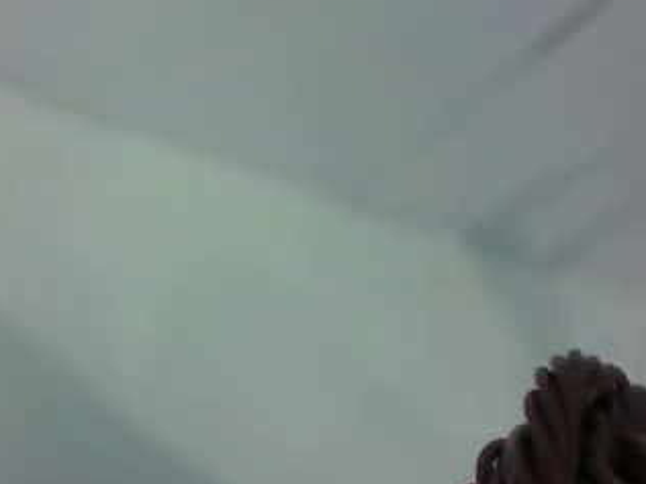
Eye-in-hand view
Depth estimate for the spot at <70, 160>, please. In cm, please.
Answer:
It's about 47.7 cm away.
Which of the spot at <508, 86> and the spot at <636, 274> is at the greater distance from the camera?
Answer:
The spot at <636, 274>.
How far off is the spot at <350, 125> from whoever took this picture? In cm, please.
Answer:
Maybe 56.7 cm.
